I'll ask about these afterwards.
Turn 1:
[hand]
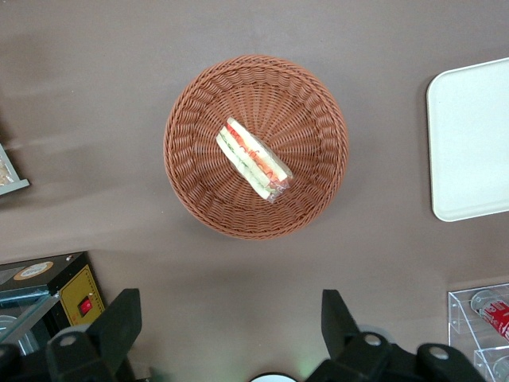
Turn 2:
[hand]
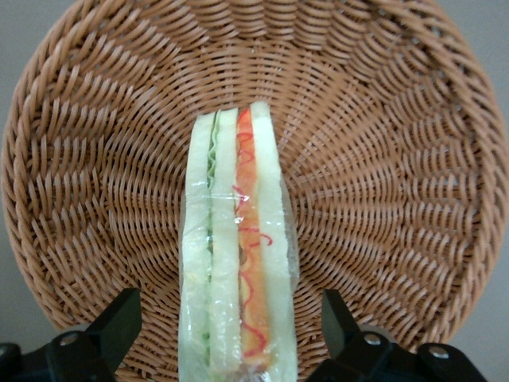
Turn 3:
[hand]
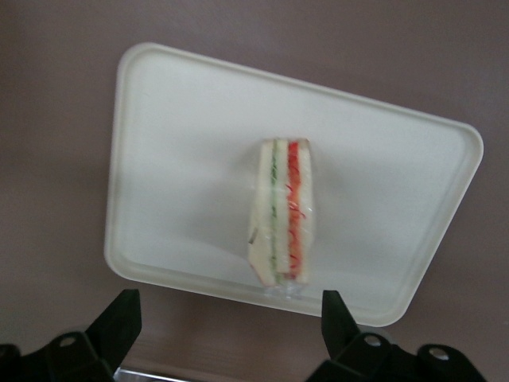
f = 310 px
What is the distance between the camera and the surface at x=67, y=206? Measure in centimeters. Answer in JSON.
{"value_cm": 35.3}
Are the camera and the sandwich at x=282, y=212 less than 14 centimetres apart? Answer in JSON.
{"value": false}
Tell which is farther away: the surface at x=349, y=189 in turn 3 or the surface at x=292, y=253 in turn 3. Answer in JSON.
{"value": "surface at x=349, y=189 in turn 3"}
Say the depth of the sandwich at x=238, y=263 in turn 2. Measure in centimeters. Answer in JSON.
{"value_cm": 13.6}
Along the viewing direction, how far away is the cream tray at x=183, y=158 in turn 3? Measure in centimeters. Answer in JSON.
{"value_cm": 33.2}
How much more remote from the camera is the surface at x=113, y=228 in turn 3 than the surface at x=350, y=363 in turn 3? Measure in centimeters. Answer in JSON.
{"value_cm": 26.8}
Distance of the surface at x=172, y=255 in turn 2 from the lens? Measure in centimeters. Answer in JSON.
{"value_cm": 23.0}
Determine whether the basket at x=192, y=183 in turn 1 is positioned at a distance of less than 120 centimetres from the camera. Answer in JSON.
{"value": true}
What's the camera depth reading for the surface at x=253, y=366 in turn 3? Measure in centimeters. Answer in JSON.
{"value_cm": 43.4}
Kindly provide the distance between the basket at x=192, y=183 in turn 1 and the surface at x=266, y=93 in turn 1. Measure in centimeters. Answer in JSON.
{"value_cm": 19.5}
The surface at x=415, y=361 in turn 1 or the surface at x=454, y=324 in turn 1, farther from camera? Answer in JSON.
{"value": "surface at x=454, y=324 in turn 1"}
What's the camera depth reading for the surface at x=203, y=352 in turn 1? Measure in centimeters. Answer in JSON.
{"value_cm": 67.1}
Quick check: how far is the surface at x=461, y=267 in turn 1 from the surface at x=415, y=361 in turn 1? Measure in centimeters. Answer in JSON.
{"value_cm": 62.2}
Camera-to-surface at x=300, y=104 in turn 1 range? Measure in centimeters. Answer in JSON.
{"value_cm": 50.7}
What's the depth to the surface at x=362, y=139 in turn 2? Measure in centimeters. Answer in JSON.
{"value_cm": 20.6}
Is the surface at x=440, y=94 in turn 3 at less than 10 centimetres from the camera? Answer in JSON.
{"value": false}
